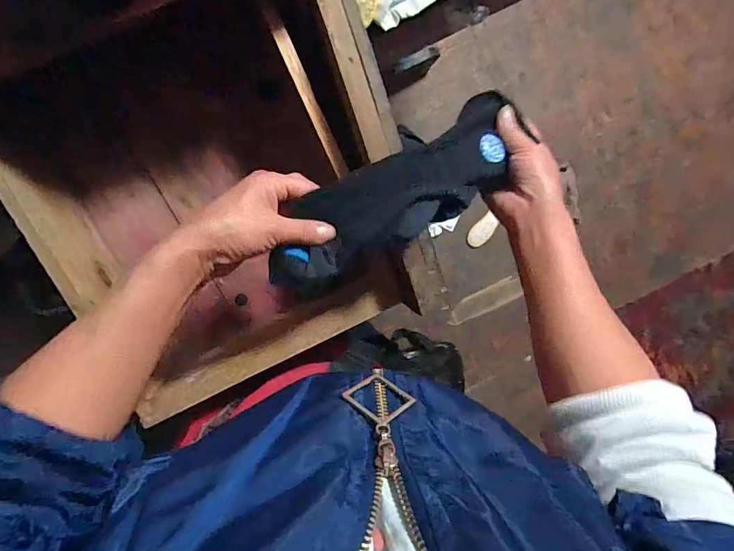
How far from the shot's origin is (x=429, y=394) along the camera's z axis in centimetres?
24.7

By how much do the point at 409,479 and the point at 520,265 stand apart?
0.831ft

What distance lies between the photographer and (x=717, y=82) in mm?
1273

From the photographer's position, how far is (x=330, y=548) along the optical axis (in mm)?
148

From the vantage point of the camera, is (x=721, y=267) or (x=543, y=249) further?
(x=721, y=267)

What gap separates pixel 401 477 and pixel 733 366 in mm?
1616

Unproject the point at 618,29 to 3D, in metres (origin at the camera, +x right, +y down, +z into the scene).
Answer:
(0.735, -0.715, 1.255)

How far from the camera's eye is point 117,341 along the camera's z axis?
0.275 m

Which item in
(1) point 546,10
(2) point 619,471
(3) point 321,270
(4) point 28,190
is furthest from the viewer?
(1) point 546,10

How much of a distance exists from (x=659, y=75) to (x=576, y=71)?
33.5 centimetres

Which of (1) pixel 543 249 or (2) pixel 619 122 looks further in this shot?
(2) pixel 619 122

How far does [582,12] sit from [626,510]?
1.402 m

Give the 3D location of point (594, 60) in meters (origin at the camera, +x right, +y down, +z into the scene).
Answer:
(0.671, -0.631, 1.266)

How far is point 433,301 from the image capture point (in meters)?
0.405

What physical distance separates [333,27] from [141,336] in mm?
297

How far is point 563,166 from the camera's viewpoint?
1.196 m

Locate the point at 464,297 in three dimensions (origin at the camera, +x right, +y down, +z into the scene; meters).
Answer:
(0.290, 0.068, 1.255)

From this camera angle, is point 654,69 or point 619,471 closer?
point 619,471

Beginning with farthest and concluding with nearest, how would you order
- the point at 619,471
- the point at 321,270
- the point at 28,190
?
the point at 28,190, the point at 321,270, the point at 619,471

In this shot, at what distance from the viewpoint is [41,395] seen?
0.829 feet

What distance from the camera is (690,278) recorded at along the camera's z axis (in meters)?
1.290

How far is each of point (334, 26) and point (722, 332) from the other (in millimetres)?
1502

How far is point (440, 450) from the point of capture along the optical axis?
207 mm
